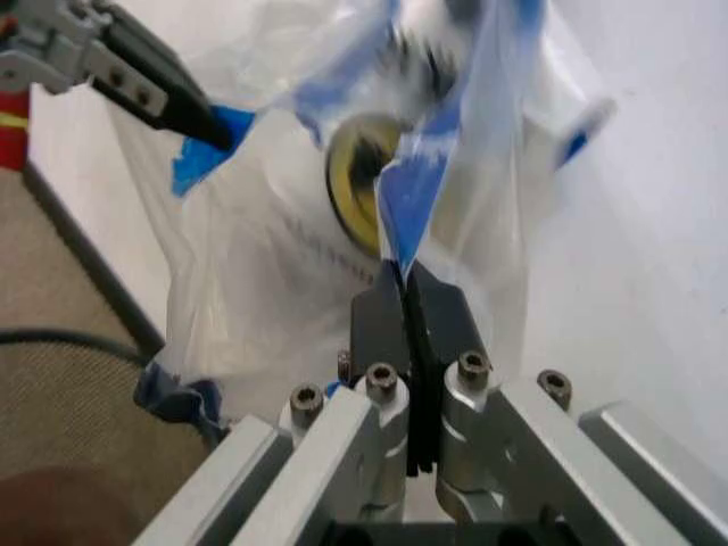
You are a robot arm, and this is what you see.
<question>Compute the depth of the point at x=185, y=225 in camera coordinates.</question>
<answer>20.9 inches</answer>
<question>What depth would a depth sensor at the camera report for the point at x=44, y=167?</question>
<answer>29.7 inches</answer>
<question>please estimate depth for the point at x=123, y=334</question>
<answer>25.7 inches</answer>
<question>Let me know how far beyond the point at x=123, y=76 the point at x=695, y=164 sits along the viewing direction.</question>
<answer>4.7 inches</answer>
